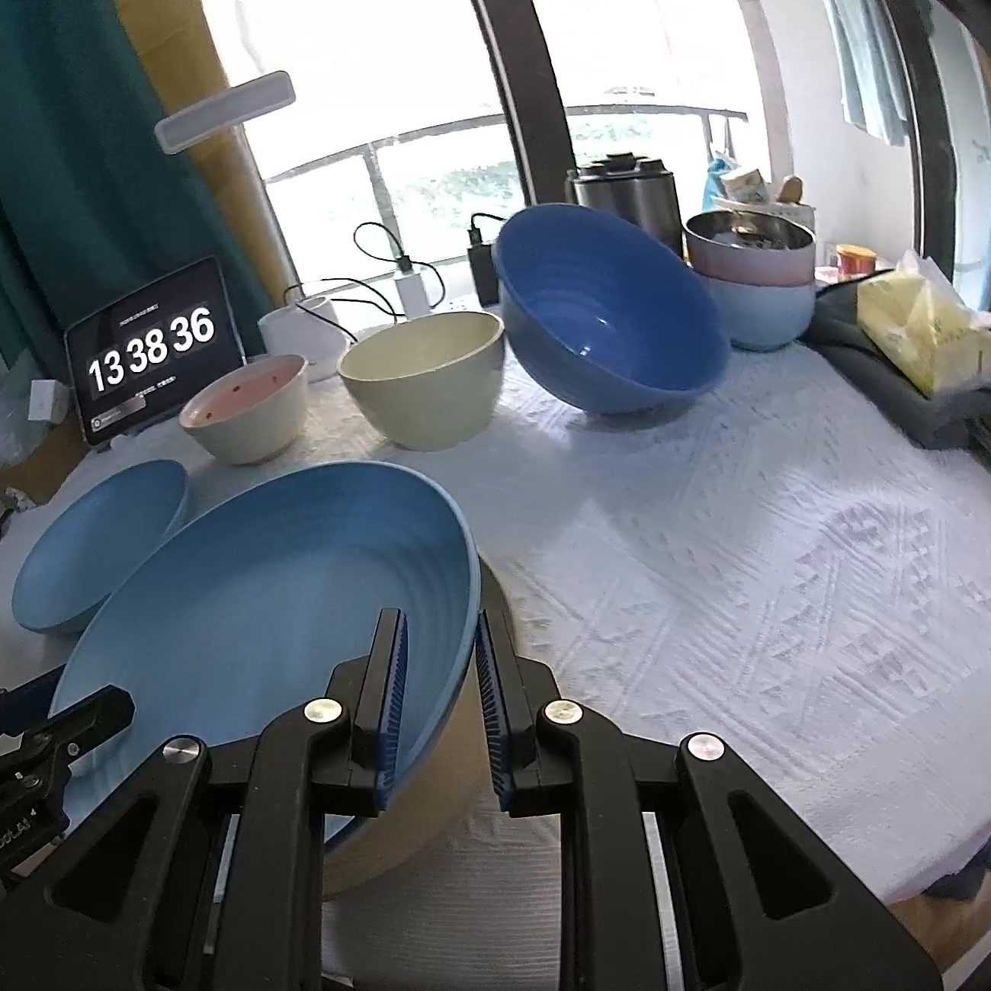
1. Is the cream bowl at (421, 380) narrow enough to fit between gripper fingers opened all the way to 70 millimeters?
Nope.
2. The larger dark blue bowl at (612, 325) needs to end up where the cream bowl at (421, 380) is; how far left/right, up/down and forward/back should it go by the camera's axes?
Left by 141 millimeters / down by 62 millimeters / back by 53 millimeters.
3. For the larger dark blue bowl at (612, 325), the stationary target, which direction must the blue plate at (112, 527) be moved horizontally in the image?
Right.
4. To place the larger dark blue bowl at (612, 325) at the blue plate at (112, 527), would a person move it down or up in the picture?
Down.
